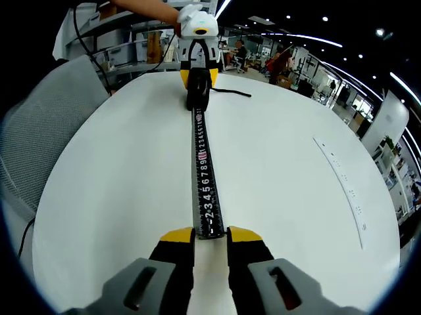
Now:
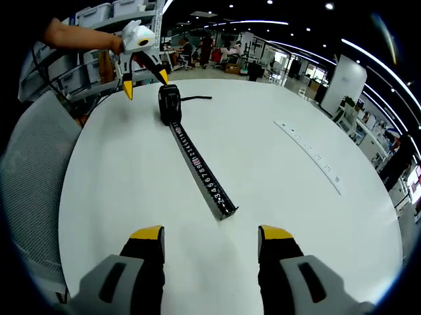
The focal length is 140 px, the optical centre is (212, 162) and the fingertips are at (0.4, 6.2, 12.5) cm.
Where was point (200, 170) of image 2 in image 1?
[201, 167]
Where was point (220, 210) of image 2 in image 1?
[201, 227]
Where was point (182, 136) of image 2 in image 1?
[200, 124]
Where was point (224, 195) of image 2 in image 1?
[217, 209]
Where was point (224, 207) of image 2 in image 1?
[210, 224]
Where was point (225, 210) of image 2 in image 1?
[209, 229]
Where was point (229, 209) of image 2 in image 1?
[215, 229]
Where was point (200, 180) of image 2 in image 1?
[196, 179]
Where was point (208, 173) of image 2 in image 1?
[210, 173]
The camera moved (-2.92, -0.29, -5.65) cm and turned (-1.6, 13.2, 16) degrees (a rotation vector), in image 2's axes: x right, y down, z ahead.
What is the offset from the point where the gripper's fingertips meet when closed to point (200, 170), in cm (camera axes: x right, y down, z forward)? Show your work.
Match in image 1: (201, 167)
Lens distortion: small
With the camera's turn undone = (201, 167) rotated by (1.6, -13.2, -16) degrees = (169, 171)
Parallax in x = 169 - 200 = -31 px
Pixels from centre = 169 - 212 = -43 px
Depth = (focal length * move right - pixels from centre * move ahead) / parallax = (140 * (-2.92) - (-43) * (-5.65)) / (-31) = (-408.8 - 242.95) / (-31) = -651.75 / (-31) = 21.0 cm
Right of the camera = (x - centre x) * depth / focal length = (200 - 212) * 21.0 / 140 = -1.8 cm
Down from the camera = (y - centre y) * depth / focal length = (170 - 162) * 21.0 / 140 = 1.2 cm
Offset = (right, down, depth) - fingertips = (-1.8, 1.2, 21.0) - (0.4, 6.2, 12.5) = (-2.2, -5.0, 8.5) cm
Between the fingers? no
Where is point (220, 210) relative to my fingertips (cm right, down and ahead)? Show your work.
Match in image 1: (201, 227)
Lens distortion: small
With the camera's turn undone = (201, 227) rotated by (1.6, -13.2, -16) degrees = (187, 229)
Parallax in x = 187 - 220 = -33 px
Pixels from centre = 187 - 212 = -25 px
Depth = (focal length * move right - pixels from centre * move ahead) / parallax = (140 * (-2.92) - (-25) * (-5.65)) / (-33) = (-408.8 - 141.25) / (-33) = -550.05 / (-33) = 16.7 cm
Right of the camera ≈ 0.9 cm
Down from the camera ≈ 6.0 cm
Offset = (right, down, depth) - fingertips = (0.9, 6.0, 16.7) - (0.4, 6.2, 12.5) = (0.5, -0.2, 4.2) cm
Between the fingers? no
